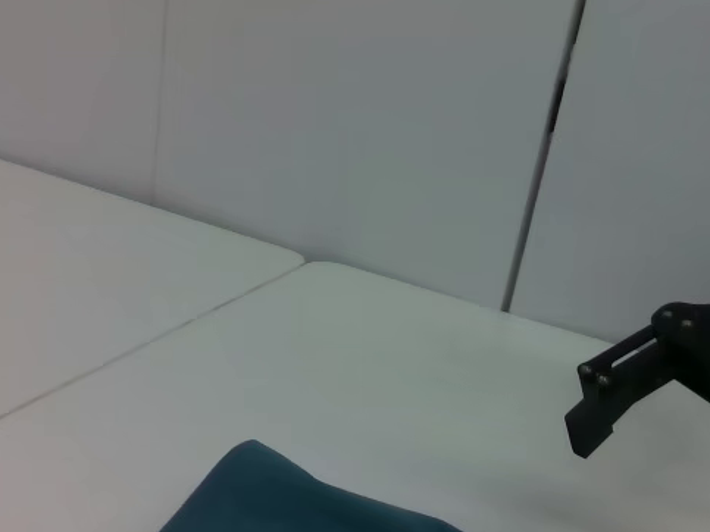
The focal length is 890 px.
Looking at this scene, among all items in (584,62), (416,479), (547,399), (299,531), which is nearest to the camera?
(299,531)

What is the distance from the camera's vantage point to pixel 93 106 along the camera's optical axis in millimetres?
920

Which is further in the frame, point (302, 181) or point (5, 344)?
point (302, 181)

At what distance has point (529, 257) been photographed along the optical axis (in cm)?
78.9

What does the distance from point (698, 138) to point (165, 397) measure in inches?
17.90

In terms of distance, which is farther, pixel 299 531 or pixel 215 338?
pixel 215 338

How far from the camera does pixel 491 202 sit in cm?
79.0

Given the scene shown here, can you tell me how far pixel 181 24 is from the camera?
2.813ft

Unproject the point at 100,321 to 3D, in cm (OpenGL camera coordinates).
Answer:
(-18.1, -3.9, -63.4)

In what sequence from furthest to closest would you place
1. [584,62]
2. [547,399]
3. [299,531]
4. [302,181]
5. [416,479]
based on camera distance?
[302,181], [584,62], [547,399], [416,479], [299,531]

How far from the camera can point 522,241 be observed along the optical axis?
78.9 centimetres

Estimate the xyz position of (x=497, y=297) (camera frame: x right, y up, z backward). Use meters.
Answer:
(0.128, -0.029, -0.808)

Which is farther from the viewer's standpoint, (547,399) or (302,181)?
(302,181)

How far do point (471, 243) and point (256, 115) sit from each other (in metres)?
0.24

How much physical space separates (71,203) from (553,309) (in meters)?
0.47

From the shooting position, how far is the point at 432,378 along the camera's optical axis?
0.64 m

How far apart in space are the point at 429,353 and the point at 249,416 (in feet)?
0.61

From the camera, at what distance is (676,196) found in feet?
2.40

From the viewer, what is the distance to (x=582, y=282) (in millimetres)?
777

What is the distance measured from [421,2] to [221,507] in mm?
496

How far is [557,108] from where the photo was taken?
749 millimetres

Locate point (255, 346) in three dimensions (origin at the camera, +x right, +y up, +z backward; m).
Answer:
(-0.072, -0.058, -0.638)

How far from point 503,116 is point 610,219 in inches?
4.88
